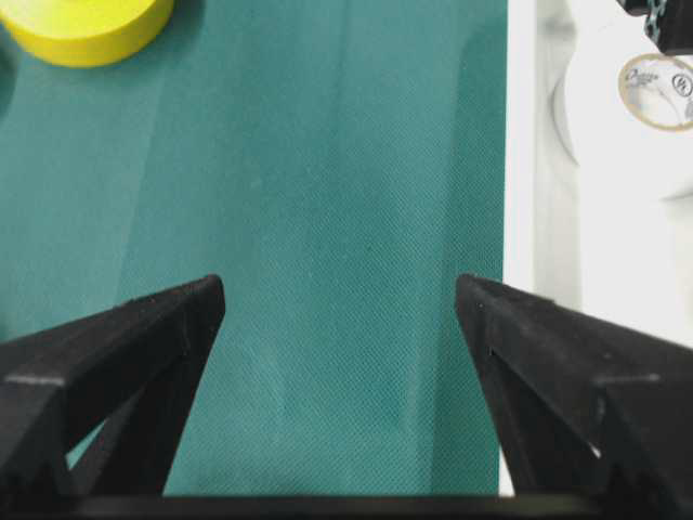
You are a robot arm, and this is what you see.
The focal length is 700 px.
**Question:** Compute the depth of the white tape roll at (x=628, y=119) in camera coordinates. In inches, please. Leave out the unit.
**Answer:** 10.7

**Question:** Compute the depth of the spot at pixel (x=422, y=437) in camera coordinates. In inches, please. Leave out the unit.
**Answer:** 9.9

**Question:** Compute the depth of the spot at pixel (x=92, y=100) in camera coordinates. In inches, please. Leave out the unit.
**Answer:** 11.2

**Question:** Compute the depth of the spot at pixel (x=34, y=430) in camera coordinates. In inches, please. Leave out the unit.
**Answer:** 3.2

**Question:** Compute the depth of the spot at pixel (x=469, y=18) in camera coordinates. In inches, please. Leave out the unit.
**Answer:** 12.2

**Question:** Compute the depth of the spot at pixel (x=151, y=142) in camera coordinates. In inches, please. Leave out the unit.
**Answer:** 11.0

